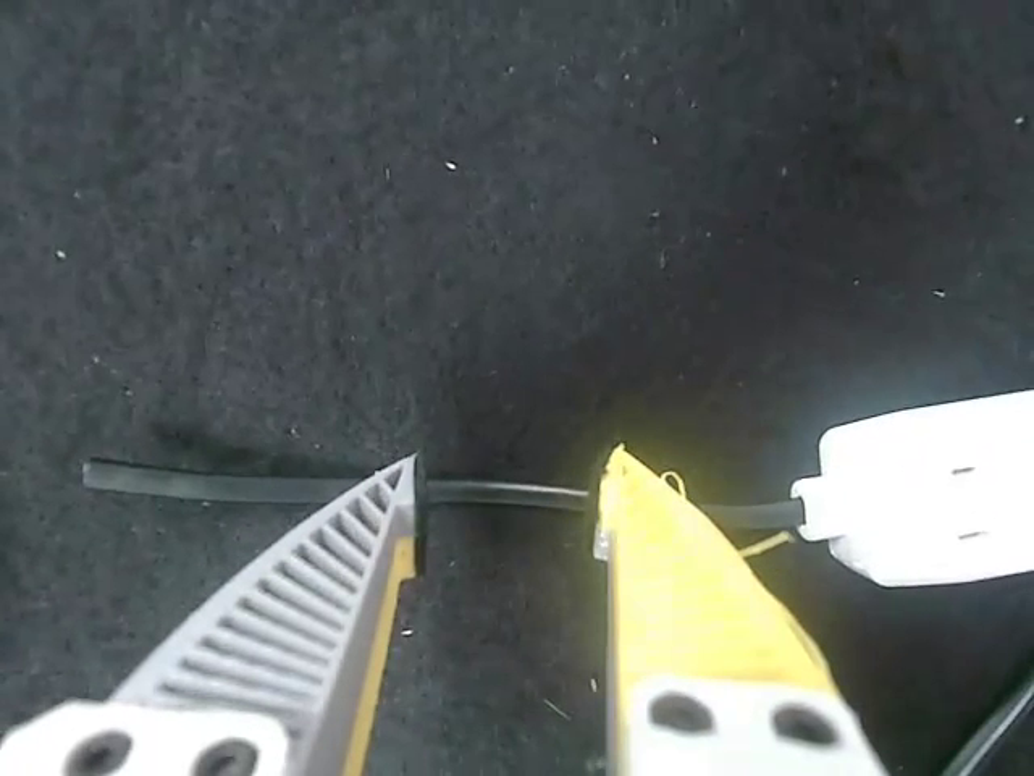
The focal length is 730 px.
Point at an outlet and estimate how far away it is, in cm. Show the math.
Pixel: (945, 503)
Opposite edges: (907, 410), (933, 584)
Apparent size = sqrt((933 - 907)^2 + (584 - 410)^2) = 176 px
Real size: about 3.1 cm
Depth = focal length * real size / apparent size = 730 * 3.1 / 176 = 12.9 cm
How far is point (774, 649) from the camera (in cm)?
7.9
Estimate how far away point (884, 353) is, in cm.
14.7
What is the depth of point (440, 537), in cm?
14.3
